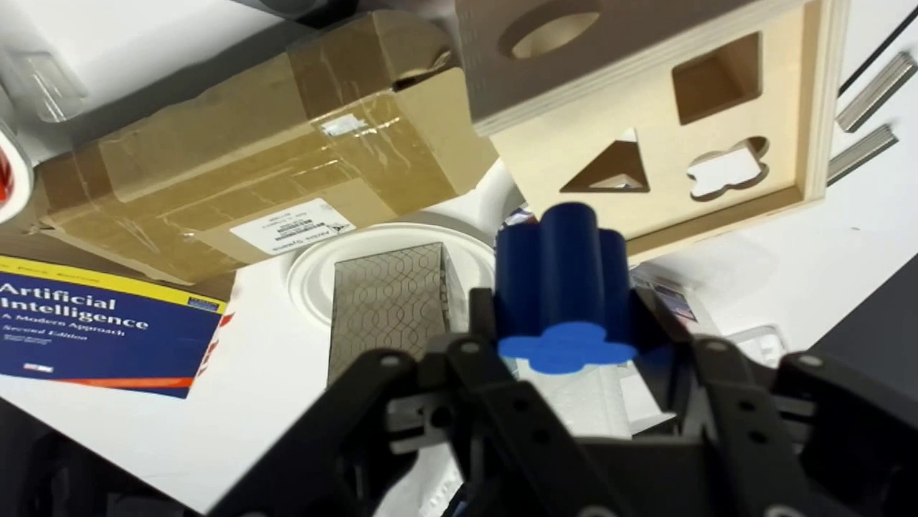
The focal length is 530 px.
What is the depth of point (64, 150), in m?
0.375
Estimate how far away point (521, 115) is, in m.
0.210
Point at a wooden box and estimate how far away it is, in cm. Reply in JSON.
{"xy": [651, 103], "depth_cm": 22.3}
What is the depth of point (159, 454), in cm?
88.7
